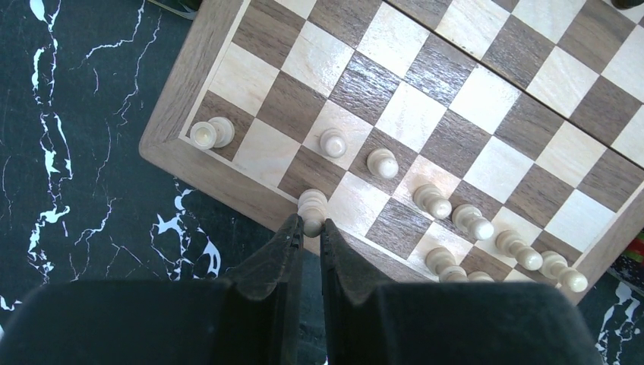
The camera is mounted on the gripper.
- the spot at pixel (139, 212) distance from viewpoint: 8.9 in.
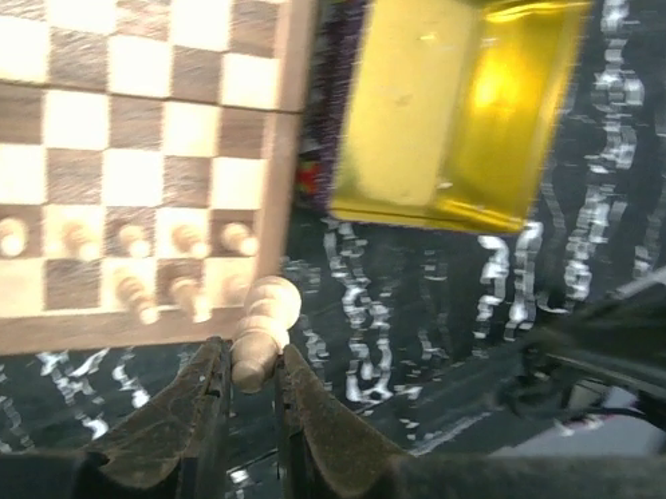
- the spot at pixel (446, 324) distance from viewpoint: 19.9 in.
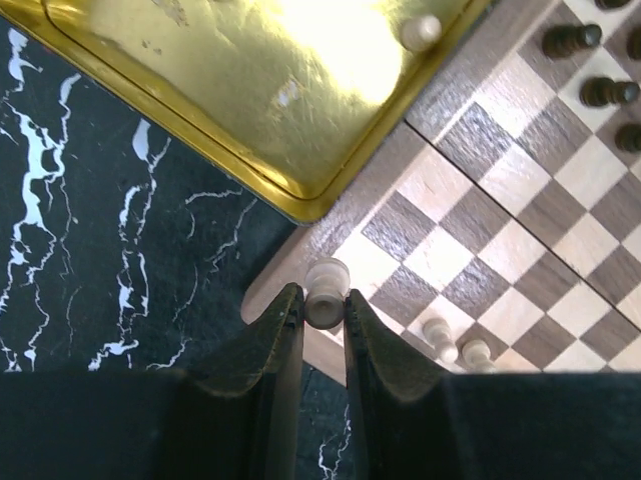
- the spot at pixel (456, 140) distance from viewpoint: 8.7 in.
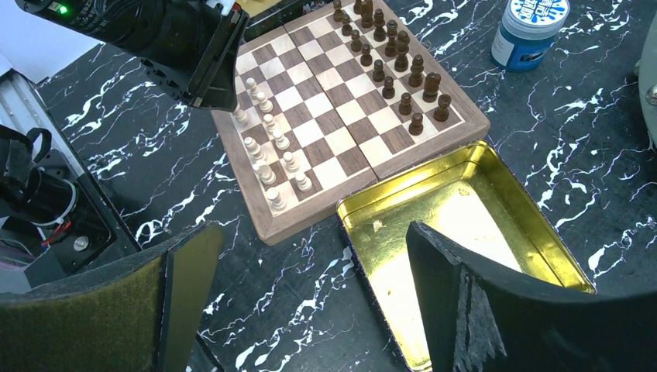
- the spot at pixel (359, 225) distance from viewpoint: 14.6 in.
